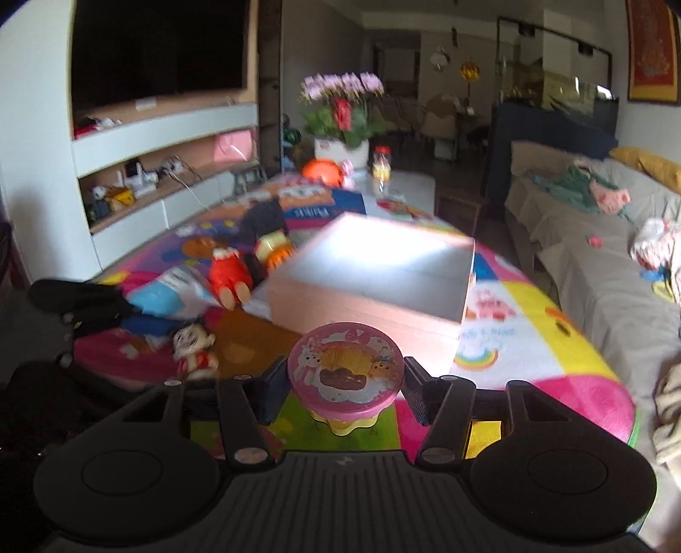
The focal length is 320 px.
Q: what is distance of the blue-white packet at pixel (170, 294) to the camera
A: 32.1 centimetres
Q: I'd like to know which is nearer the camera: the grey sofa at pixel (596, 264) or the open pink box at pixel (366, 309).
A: The open pink box
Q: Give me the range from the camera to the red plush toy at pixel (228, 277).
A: 35.5 centimetres
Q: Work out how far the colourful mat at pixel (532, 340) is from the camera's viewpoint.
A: 32.2 centimetres
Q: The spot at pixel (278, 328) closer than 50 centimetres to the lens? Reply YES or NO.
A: YES
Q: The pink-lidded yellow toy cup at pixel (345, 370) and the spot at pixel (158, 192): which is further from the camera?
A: The spot at pixel (158, 192)
